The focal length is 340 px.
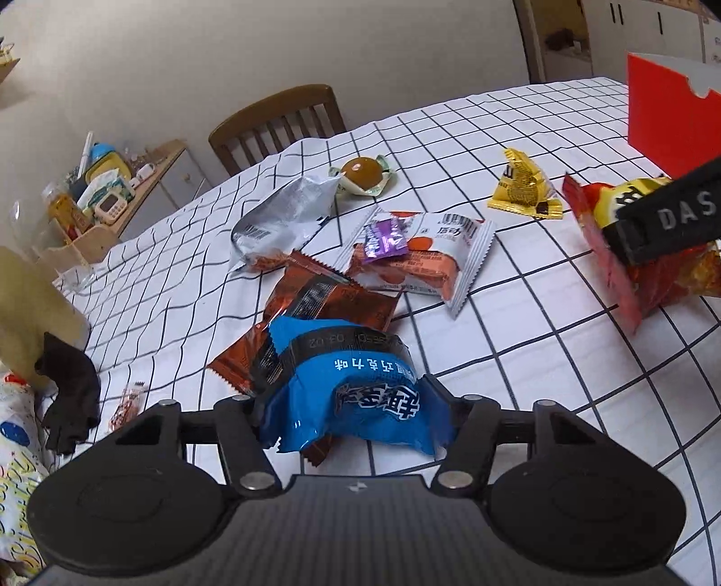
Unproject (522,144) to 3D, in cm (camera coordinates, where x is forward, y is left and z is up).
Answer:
(30.2, -17.7, 16.7)

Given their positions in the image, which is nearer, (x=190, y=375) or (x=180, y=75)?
(x=190, y=375)

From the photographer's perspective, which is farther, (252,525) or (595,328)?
(595,328)

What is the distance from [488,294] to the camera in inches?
7.77

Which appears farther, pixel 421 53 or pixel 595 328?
pixel 421 53

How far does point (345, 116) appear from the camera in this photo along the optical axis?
1.022m

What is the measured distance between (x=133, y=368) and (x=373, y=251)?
0.254m

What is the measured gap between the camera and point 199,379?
0.227m

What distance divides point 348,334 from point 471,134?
0.327 meters

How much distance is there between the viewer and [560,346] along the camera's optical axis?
0.158 metres

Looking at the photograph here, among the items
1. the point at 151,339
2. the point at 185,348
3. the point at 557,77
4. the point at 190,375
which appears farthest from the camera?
the point at 557,77

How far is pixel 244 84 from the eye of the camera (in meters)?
0.879

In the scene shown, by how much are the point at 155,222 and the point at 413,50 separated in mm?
949

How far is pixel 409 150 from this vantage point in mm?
363

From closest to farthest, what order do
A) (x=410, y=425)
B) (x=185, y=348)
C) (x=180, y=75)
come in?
(x=410, y=425), (x=185, y=348), (x=180, y=75)

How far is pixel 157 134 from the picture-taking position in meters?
0.909

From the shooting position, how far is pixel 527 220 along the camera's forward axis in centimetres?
22.8

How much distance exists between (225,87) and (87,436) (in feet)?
3.456

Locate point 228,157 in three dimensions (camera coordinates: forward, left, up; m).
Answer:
(1.006, 0.435, 0.483)

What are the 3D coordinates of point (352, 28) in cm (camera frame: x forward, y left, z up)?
(80.8, 1.7, 86.0)

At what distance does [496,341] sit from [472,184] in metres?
0.167

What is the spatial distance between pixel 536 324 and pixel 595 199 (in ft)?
0.264

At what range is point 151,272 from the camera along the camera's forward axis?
0.388m
